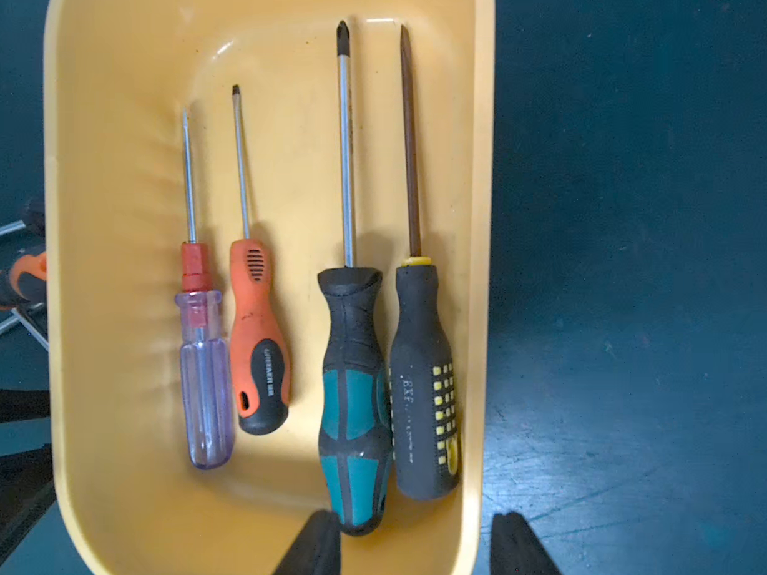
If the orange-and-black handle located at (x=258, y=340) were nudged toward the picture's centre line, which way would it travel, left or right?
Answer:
Right
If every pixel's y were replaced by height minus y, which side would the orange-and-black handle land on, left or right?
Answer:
Left
